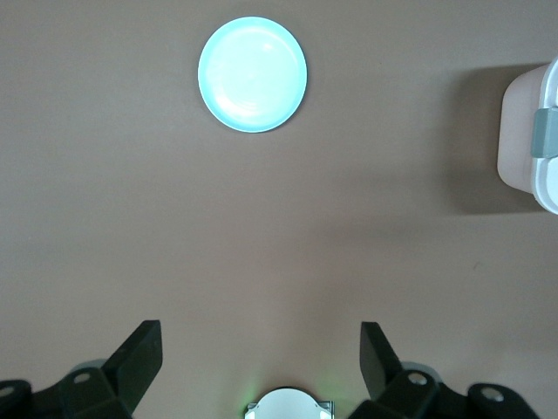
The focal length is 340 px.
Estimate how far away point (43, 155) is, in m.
0.63
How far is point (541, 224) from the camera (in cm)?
63.0
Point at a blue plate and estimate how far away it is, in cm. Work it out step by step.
Position in the image: (253, 109)
Endpoints: (197, 74), (307, 74)
Size in pixels = 307 - 197 = 110 px
Physical size: about 18.7 cm
Distance = focal length * physical size / size in pixels = 340 * 18.7 / 110 = 57.8 cm
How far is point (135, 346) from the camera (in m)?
0.12
